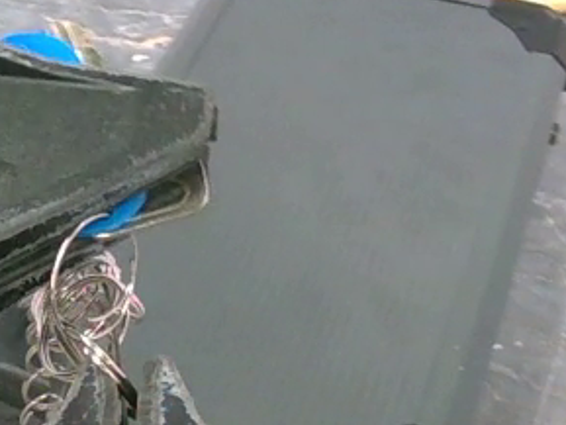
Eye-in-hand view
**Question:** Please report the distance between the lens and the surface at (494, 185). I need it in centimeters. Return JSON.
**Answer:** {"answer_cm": 42.2}

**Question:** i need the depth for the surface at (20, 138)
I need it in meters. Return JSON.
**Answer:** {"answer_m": 0.134}

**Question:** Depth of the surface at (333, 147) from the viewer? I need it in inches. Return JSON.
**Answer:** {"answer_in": 17.0}

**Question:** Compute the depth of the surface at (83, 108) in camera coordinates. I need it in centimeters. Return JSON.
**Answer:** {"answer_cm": 14.0}

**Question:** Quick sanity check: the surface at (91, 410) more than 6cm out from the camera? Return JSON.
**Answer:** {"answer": true}

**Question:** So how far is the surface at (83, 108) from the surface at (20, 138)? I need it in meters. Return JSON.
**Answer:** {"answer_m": 0.012}

